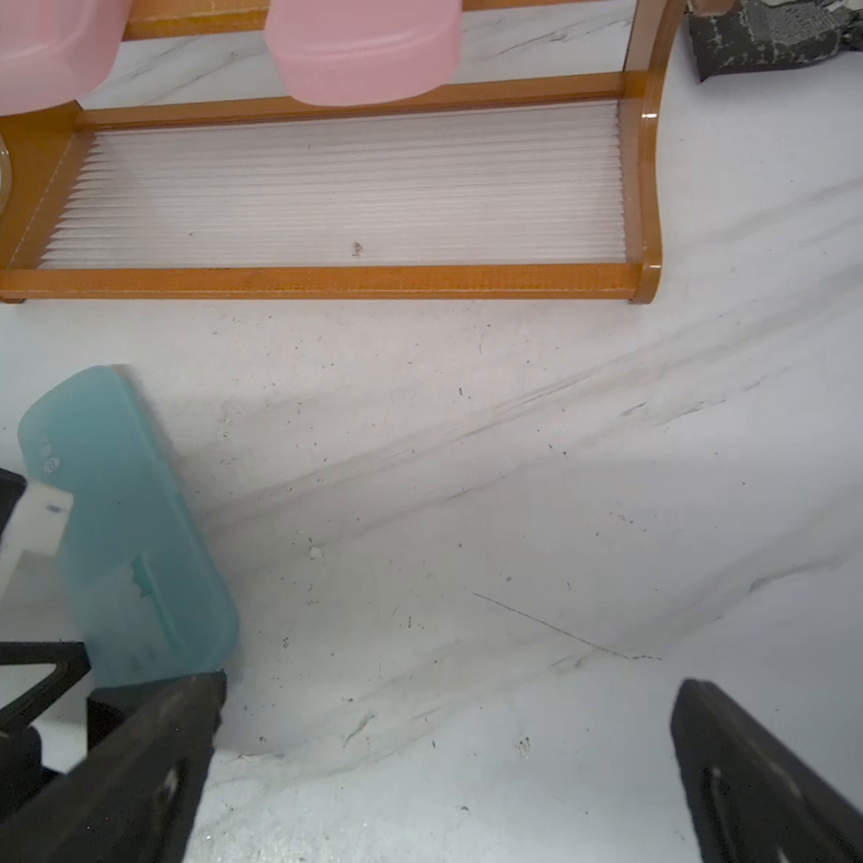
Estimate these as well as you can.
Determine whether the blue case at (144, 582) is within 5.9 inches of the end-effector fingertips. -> no
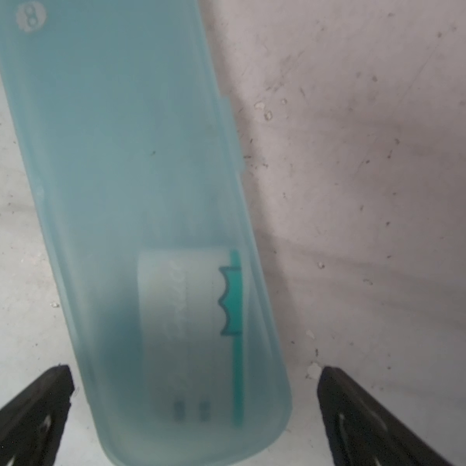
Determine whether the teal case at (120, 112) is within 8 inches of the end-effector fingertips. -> yes
